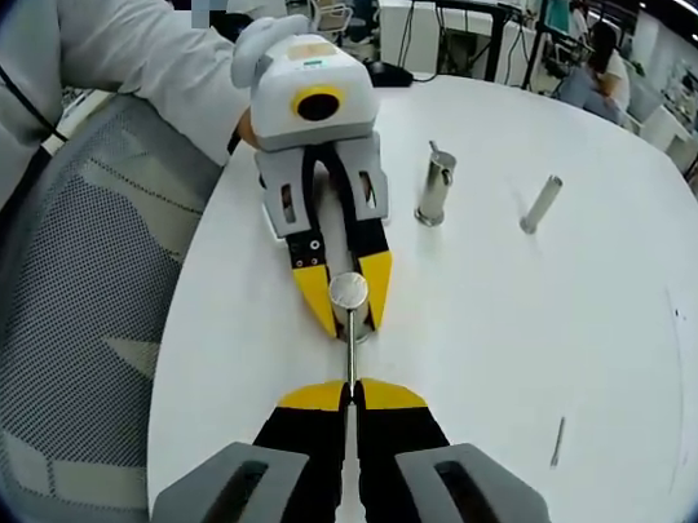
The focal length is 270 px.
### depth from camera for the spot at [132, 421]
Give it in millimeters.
The camera is 162mm from the spot at [132, 421].

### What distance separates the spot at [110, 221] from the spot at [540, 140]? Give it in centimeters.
Approximately 54.2cm.

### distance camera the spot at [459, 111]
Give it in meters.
Close to 0.326m.

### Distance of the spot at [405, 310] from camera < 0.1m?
no

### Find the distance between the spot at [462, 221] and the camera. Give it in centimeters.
About 22.6cm.

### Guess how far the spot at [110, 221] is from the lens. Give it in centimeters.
18.8cm, roughly.

